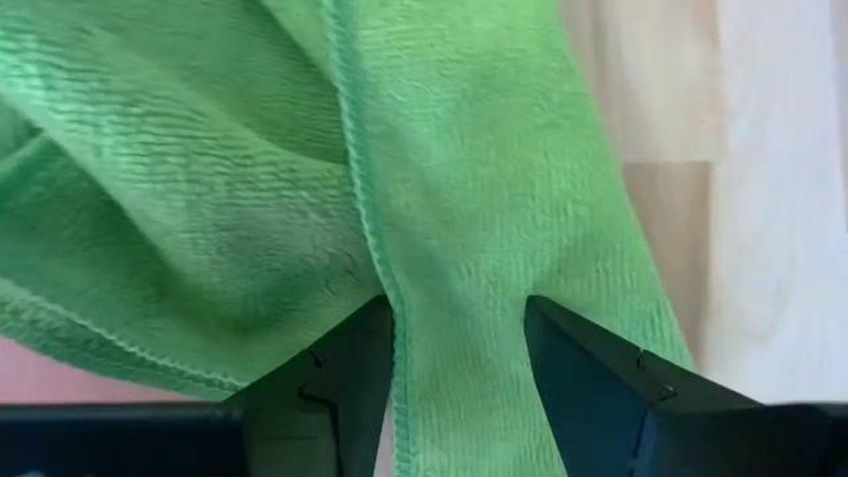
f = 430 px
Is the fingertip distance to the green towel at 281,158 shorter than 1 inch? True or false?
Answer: False.
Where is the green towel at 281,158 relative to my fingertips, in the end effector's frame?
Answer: 4.5 cm to the left, 3.9 cm up, 0.7 cm forward.
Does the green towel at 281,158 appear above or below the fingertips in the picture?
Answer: Above.
